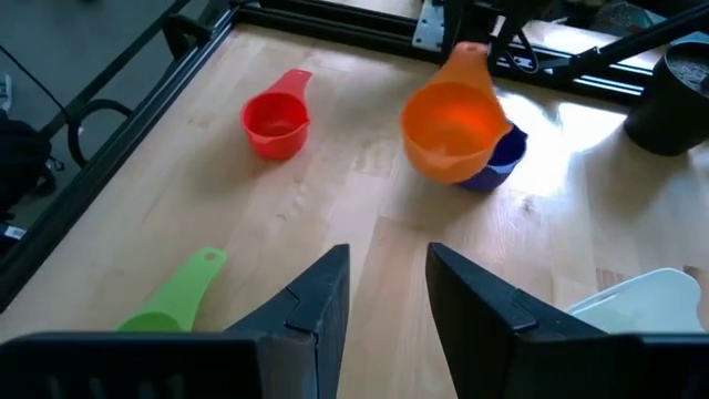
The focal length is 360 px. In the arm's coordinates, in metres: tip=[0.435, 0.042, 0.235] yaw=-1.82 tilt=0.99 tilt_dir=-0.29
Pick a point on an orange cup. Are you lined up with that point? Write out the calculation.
Orange cup: pixel (456, 125)
Spot straight below the gripper: (352, 391)
Gap right in the image ~ 0.074 m
Gap up in the image ~ 0.169 m
Image right, in the arm's axes = (cos(yaw), sin(yaw)) = (cos(-1.82), sin(-1.82)) = (-0.247, -0.969)
Image up, in the arm's axes = (-sin(yaw), cos(yaw)) = (0.969, -0.247)
Move = gap right * image right + gap up * image up = 0.074 * (-0.247, -0.969) + 0.169 * (0.969, -0.247) = (0.145, -0.113) m
New position = tip + move = (0.435, 0.042) + (0.145, -0.113) = (0.580, -0.071) m
Distance to move = sqrt(0.145**2 + (-0.113)**2) = 0.184 m
Lined up (within 0.02 m)? 0.184 >= 0.02, so no
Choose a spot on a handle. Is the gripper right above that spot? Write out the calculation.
Handle: pixel (168, 311)
Spot straight below the gripper: (352, 391)
Gap right in the image ~ -0.153 m
Gap up in the image ~ 0.051 m
Image right, in the arm's axes = (cos(yaw), sin(yaw)) = (cos(-1.82), sin(-1.82)) = (-0.247, -0.969)
Image up, in the arm's axes = (-sin(yaw), cos(yaw)) = (0.969, -0.247)
Move = gap right * image right + gap up * image up = -0.153 * (-0.247, -0.969) + 0.051 * (0.969, -0.247) = (0.087, 0.136) m
New position = tip + move = (0.435, 0.042) + (0.087, 0.136) = (0.522, 0.178) m
Distance to move = sqrt(0.087**2 + 0.136**2) = 0.161 m
Lined up (within 0.02 m)? 0.161 >= 0.02, so no
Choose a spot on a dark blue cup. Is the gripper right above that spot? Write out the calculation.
Dark blue cup: pixel (511, 147)
Spot straight below the gripper: (352, 391)
Gap right in the image ~ 0.167 m
Gap up in the image ~ 0.231 m
Image right, in the arm's axes = (cos(yaw), sin(yaw)) = (cos(-1.82), sin(-1.82)) = (-0.247, -0.969)
Image up, in the arm's axes = (-sin(yaw), cos(yaw)) = (0.969, -0.247)
Move = gap right * image right + gap up * image up = 0.167 * (-0.247, -0.969) + 0.231 * (0.969, -0.247) = (0.183, -0.219) m
New position = tip + move = (0.435, 0.042) + (0.183, -0.219) = (0.618, -0.177) m
Distance to move = sqrt(0.183**2 + (-0.219)**2) = 0.285 m
Lined up (within 0.02 m)? 0.285 >= 0.02, so no
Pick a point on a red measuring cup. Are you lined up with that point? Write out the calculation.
Red measuring cup: pixel (274, 112)
Spot straight below the gripper: (352, 391)
Gap right in the image ~ -0.100 m
Gap up in the image ~ 0.293 m
Image right, in the arm's axes = (cos(yaw), sin(yaw)) = (cos(-1.82), sin(-1.82)) = (-0.247, -0.969)
Image up, in the arm's axes = (-sin(yaw), cos(yaw)) = (0.969, -0.247)
Move = gap right * image right + gap up * image up = -0.100 * (-0.247, -0.969) + 0.293 * (0.969, -0.247) = (0.309, 0.025) m
New position = tip + move = (0.435, 0.042) + (0.309, 0.025) = (0.744, 0.067) m
Distance to move = sqrt(0.309**2 + 0.025**2) = 0.310 m
Lined up (within 0.02 m)? 0.310 >= 0.02, so no
